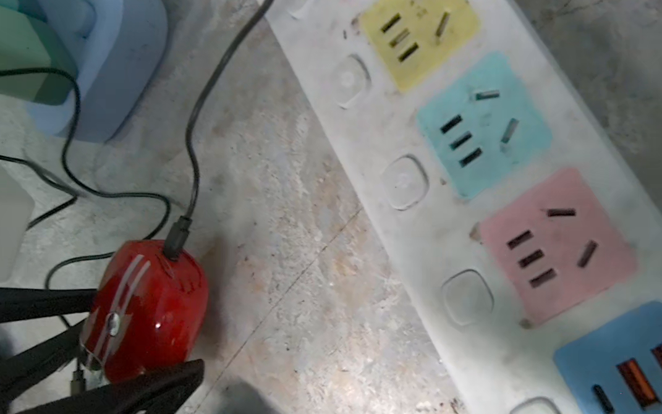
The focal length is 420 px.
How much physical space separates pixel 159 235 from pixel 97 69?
0.283 ft

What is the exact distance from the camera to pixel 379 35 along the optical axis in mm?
152

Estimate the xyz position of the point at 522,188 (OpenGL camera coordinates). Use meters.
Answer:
(0.061, 0.005, -0.125)

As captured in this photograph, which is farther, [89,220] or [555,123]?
[89,220]

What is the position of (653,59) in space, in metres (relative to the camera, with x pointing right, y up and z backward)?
(0.111, 0.048, -0.132)

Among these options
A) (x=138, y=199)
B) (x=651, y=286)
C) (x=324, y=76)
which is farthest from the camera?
(x=138, y=199)

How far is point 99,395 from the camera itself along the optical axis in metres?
0.180

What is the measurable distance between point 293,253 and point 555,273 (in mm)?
117

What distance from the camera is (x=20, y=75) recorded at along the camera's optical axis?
22.3 cm

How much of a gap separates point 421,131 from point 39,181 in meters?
0.274

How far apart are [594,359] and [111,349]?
0.663ft

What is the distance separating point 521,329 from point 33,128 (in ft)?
1.071

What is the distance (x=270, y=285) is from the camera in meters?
0.204

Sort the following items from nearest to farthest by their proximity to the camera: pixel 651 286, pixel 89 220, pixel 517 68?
1. pixel 651 286
2. pixel 517 68
3. pixel 89 220

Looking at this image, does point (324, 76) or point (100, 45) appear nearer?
point (324, 76)

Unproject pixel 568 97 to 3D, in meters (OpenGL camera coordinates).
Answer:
(0.073, 0.031, -0.120)

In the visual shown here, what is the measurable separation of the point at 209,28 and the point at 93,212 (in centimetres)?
12.7

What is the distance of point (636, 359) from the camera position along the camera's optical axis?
10.6cm

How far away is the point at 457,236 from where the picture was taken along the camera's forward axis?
13.4cm

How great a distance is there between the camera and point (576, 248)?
11.6cm

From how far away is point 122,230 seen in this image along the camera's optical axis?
257mm

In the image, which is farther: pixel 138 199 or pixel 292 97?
pixel 138 199

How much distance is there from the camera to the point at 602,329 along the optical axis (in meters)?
0.111
